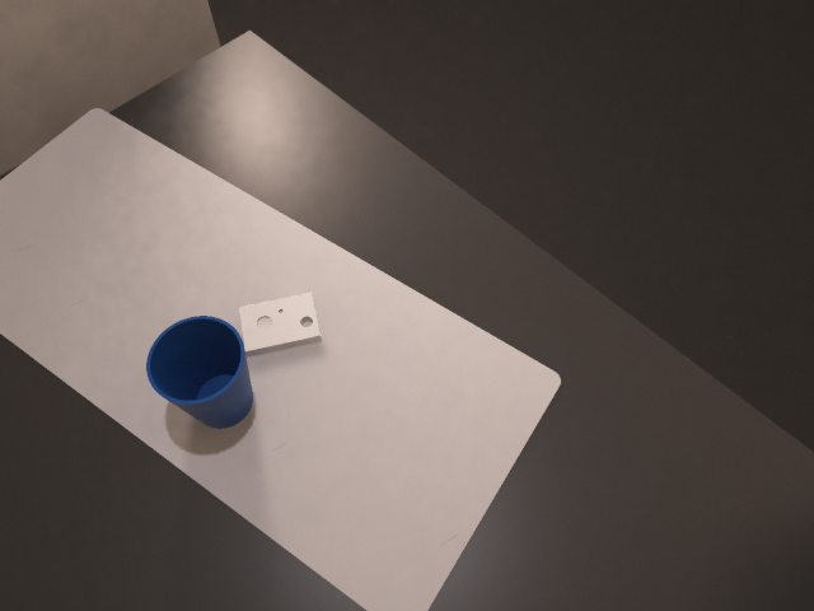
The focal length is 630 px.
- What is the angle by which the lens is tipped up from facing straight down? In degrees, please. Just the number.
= 29
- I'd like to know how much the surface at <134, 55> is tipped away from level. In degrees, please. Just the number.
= 90
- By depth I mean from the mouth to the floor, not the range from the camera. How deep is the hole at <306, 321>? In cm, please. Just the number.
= 1.1
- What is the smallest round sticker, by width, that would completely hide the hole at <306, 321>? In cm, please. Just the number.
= 1.3
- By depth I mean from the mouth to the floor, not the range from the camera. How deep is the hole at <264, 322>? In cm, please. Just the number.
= 0.3
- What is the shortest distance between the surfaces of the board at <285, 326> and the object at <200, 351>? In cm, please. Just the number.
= 2.0
